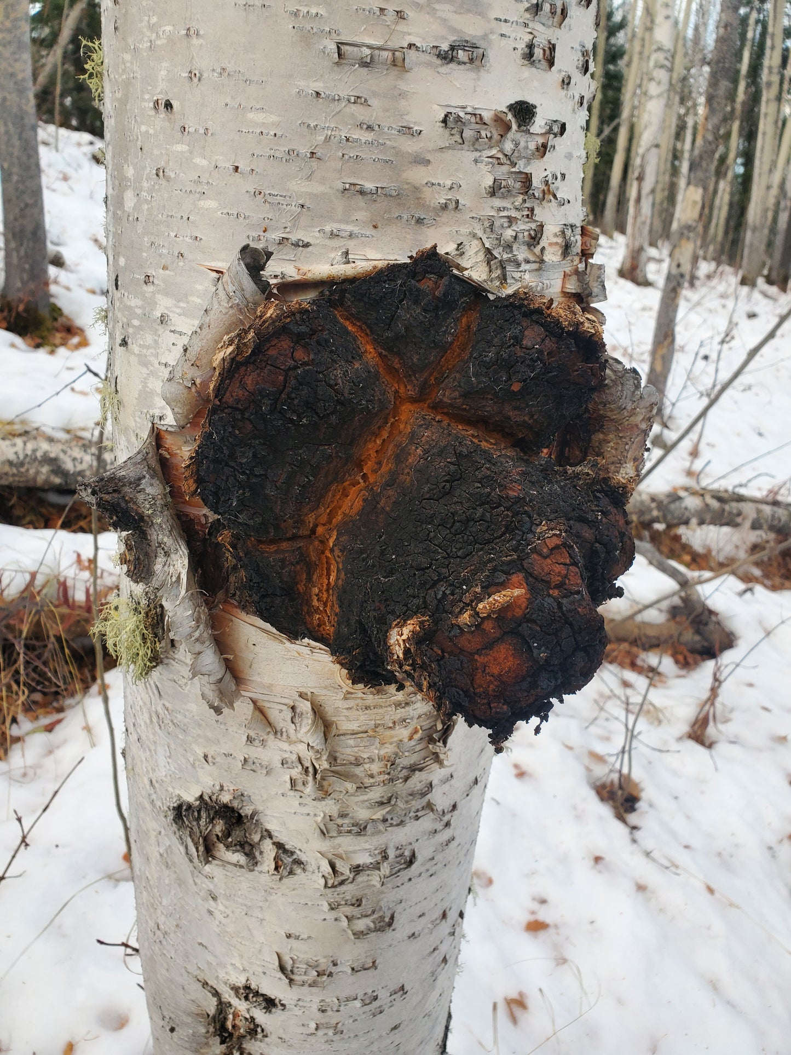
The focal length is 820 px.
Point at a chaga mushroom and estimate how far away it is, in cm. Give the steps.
Pixel: (421, 485)
Endpoints: (269, 304), (581, 684)
Span in pixels = √((581 - 269)² + (684 - 304)²) = 492 px
Real span ≈ 25.5 cm
Depth = focal length · real span / span in pixels = 820 · 25.5 / 492 = 42.5 cm
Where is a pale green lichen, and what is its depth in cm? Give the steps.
Pixel: (131, 633)
Endpoints: (117, 596), (146, 676)
Span in pixels = √((146 - 117)² + (676 - 596)²) = 85 px
Real span ≈ 5.5 cm
Depth = focal length · real span / span in pixels = 820 · 5.5 / 85 = 53.1 cm
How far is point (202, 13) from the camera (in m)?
0.427
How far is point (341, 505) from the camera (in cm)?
44.8
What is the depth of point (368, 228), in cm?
44.3
